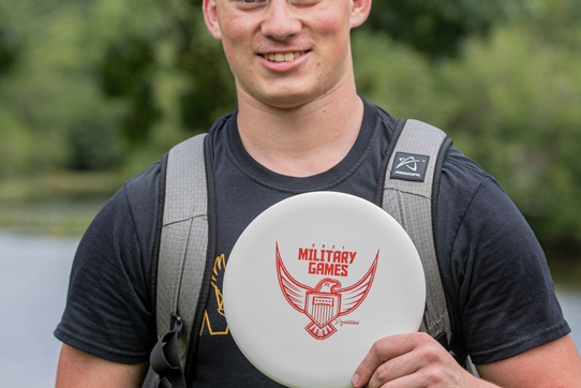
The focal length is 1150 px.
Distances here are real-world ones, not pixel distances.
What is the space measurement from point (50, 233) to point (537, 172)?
55.3ft

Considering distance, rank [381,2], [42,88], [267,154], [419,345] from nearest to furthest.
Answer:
[419,345]
[267,154]
[381,2]
[42,88]

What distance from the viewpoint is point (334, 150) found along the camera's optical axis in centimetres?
202

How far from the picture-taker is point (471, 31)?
9921 millimetres

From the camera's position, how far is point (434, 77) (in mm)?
38200

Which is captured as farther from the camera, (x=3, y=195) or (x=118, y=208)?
(x=3, y=195)

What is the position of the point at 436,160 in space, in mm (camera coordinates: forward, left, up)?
(1928, -246, 57)

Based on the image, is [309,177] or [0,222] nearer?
[309,177]

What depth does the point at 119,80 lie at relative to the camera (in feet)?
32.3

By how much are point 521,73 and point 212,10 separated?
37.5 meters

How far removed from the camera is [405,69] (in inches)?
1526

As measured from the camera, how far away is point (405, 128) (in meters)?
2.00

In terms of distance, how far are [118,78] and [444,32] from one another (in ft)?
9.31

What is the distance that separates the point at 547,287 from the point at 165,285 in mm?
639

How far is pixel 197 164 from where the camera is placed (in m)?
2.02

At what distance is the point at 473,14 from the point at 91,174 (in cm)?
6180

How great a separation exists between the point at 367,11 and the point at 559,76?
38322 mm

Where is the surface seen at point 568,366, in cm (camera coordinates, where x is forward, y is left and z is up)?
(190, -46, -28)

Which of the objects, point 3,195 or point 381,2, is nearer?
point 381,2

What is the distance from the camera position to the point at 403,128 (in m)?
2.00

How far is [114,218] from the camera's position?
1.99m

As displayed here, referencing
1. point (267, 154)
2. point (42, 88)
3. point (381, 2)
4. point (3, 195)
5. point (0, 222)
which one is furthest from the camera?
point (42, 88)

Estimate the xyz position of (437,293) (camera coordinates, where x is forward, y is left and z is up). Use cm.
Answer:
(190, -24, -16)
